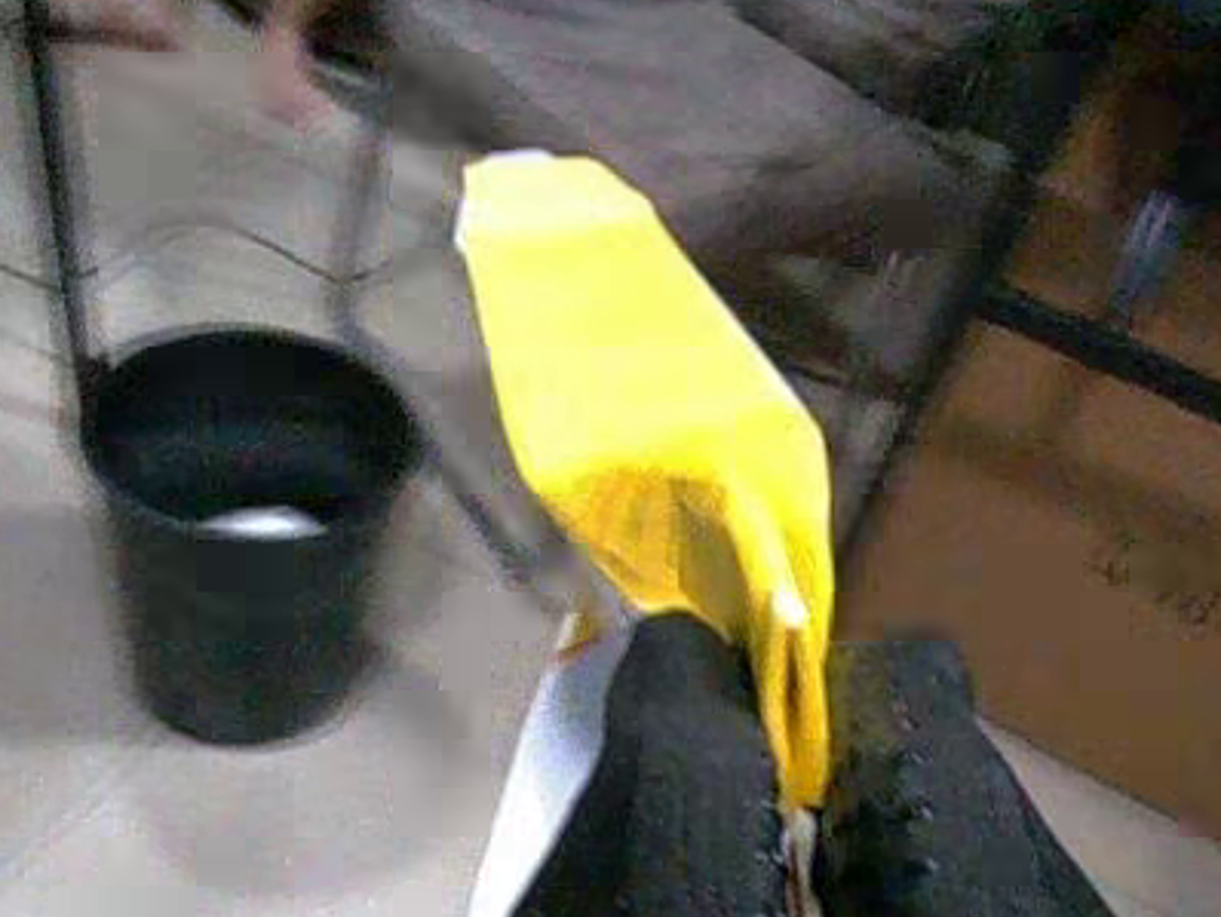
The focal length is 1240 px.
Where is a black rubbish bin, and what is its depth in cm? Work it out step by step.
Pixel: (228, 437)
Endpoints: (226, 328), (315, 723)
Size in pixels = sqrt((315 - 226)**2 + (723 - 328)**2) = 405 px
Physical size ~ 31.2 cm
Depth = focal length * physical size / size in pixels = 1240 * 31.2 / 405 = 95.5 cm
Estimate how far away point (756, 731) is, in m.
0.08
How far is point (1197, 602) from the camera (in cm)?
100.7
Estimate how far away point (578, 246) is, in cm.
13.4
